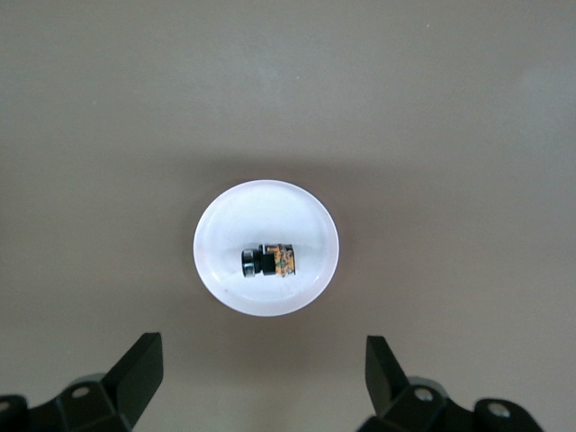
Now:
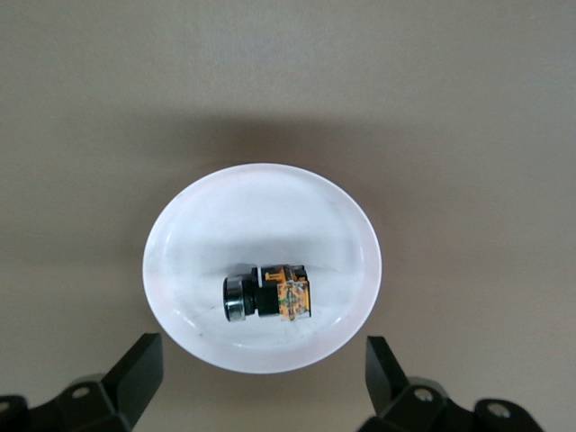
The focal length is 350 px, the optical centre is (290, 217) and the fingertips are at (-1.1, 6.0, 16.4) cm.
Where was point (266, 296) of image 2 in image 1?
[267, 260]
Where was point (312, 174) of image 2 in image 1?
[296, 187]
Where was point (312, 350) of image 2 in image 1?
[297, 301]
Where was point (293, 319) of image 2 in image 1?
[284, 276]
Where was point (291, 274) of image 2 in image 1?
[283, 248]
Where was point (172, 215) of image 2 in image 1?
[211, 211]
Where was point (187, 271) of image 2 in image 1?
[219, 247]
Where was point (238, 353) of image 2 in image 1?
[250, 303]
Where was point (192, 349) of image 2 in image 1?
[221, 299]
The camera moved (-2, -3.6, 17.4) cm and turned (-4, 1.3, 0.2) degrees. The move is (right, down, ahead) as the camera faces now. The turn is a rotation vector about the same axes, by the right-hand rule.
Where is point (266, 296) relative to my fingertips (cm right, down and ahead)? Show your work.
Same point in image 1: (267, 260)
Lens distortion: small
Without the rotation = (267, 260) rotated by (4, -1.3, -0.2) degrees = (259, 236)
Shift in y = 236 - 296 = -60 px
Pixels from centre = 236 - 217 = 19 px
Depth = (focal length * move down - pixels from centre * move ahead) / shift = (350 * (-3.6) - 19 * 17.4) / (-60) = (-1260 - 330.6) / (-60) = -1590.6 / (-60) = 26.5 cm
Right of the camera = (x - centre x) * depth / focal length = (266 - 290) * 26.5 / 350 = -1.8 cm
Down from the camera = (y - centre y) * depth / focal length = (296 - 217) * 26.5 / 350 = 6.0 cm
From the fingertips = (right, down, depth) - fingertips = (-1.8, 6.0, 26.5) - (-1.1, 6.0, 16.4) = (-0.7, 0.0, 10.1) cm
Between the fingers? no
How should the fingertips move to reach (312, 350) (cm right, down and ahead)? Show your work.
Same point in image 1: (297, 301)
Lens distortion: small
Without the rotation = (297, 301) rotated by (4, -1.3, -0.2) degrees = (289, 276)
Shift in y = 276 - 350 = -74 px
Pixels from centre = 276 - 217 = 59 px
Depth = (focal length * move down - pixels from centre * move ahead) / shift = (350 * (-3.6) - 59 * 17.4) / (-74) = (-1260 - 1026.6) / (-74) = -2286.6 / (-74) = 30.9 cm
Right of the camera = (x - centre x) * depth / focal length = (312 - 290) * 30.9 / 350 = 1.9 cm
Down from the camera = (y - centre y) * depth / focal length = (350 - 217) * 30.9 / 350 = 11.7 cm
From the fingertips = (right, down, depth) - fingertips = (1.9, 11.7, 30.9) - (-1.1, 6.0, 16.4) = (3.0, 5.7, 14.5) cm
Between the fingers? no
